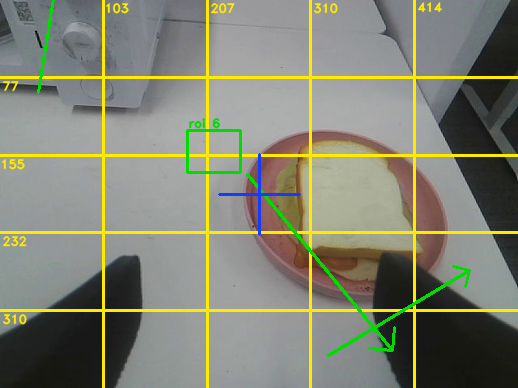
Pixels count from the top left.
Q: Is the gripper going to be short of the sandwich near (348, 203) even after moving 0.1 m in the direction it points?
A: yep
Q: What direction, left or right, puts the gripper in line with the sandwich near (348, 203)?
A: right
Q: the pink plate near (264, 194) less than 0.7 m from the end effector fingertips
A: yep
